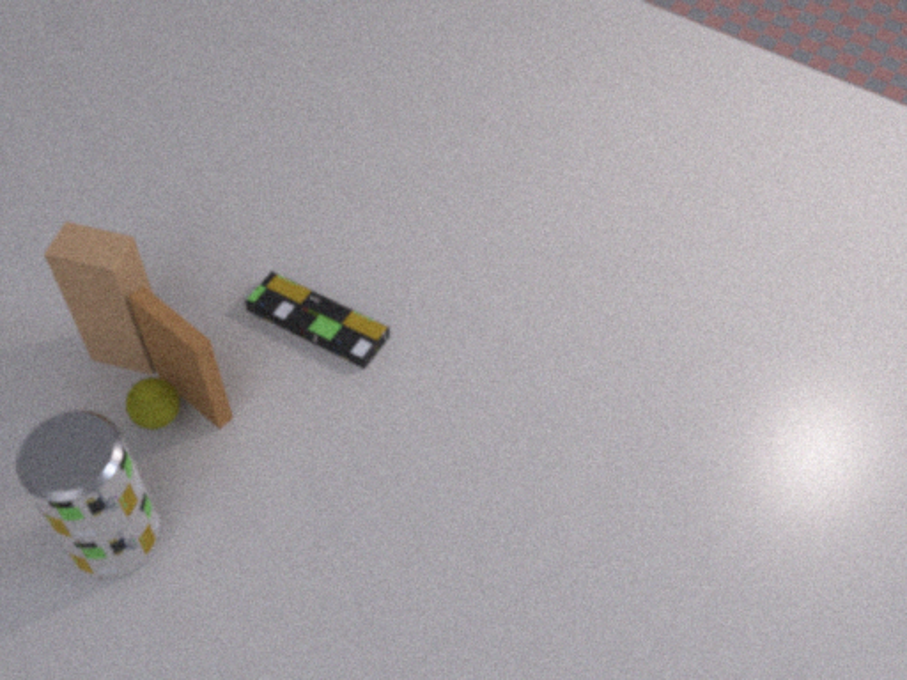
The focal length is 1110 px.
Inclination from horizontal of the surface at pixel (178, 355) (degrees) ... 90 deg
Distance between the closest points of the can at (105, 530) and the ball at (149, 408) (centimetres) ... 5.0 centimeters
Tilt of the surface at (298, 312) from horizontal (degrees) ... 0 deg
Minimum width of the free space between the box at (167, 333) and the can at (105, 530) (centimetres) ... 7.8 centimeters
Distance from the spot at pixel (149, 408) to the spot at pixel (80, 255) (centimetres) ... 12.2 centimeters
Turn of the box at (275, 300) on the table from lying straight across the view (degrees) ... 30 deg
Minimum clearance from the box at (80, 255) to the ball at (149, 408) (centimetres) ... 2.0 centimeters
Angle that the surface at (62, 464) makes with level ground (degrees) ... 0 deg
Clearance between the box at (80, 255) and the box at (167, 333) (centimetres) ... 0.5 centimeters
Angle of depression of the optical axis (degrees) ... 54 deg
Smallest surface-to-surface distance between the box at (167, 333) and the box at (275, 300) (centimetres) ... 7.7 centimeters
